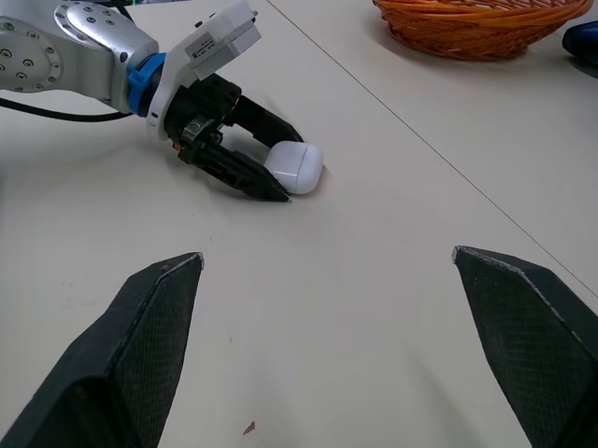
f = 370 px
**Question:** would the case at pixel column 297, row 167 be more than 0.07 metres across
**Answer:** No

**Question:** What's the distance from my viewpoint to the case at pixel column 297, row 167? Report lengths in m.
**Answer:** 0.307

